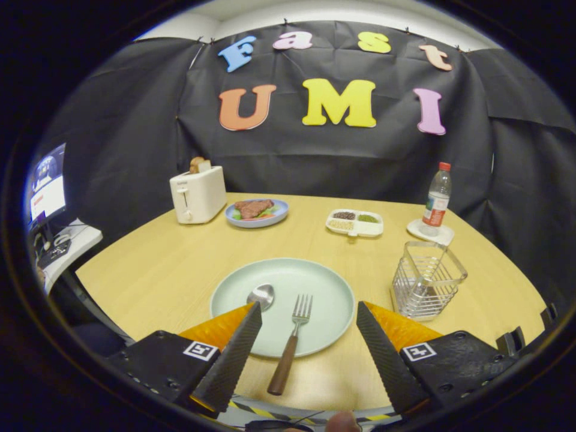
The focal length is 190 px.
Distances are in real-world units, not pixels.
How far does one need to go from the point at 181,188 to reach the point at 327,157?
632 millimetres

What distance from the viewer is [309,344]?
17.8 centimetres

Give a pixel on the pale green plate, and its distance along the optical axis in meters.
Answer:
(323,282), 0.282 meters

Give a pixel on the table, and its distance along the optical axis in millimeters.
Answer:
(167, 270), 337 millimeters

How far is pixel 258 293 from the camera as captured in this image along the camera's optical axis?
0.872ft

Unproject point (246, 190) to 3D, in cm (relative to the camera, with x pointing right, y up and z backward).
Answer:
(-21.4, 15.0, -97.6)

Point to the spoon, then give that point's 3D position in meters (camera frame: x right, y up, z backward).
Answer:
(261, 296), at (-0.043, -0.134, -0.259)

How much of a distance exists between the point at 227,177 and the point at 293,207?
1.656 feet

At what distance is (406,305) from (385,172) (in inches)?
30.47

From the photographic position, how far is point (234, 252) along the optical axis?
0.407 m

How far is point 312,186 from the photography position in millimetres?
896

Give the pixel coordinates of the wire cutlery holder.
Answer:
(428, 280)

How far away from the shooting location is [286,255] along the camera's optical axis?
0.393 m

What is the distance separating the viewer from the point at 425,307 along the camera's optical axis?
6.53 inches

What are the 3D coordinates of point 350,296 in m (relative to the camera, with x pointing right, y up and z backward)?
(0.081, -0.126, -0.232)

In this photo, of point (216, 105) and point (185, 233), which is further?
point (216, 105)

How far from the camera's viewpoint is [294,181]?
0.908 meters

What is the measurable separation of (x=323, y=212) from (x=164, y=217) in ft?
1.948

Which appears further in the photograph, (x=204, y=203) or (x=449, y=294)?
(x=204, y=203)

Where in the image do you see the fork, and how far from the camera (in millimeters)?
(292,342), 175 millimeters

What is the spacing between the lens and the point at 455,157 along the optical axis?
2.114 ft

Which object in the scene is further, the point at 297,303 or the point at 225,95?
the point at 225,95
